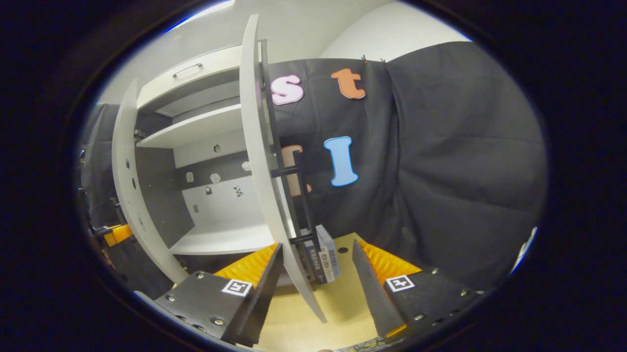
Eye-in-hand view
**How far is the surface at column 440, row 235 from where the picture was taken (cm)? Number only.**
68.4

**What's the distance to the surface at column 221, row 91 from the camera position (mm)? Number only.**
451

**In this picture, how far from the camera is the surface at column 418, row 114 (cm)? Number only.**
73.9

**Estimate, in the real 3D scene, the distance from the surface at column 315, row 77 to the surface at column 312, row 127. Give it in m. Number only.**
0.437

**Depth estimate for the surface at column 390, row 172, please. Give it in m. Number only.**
1.049

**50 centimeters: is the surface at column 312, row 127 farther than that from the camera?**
Yep

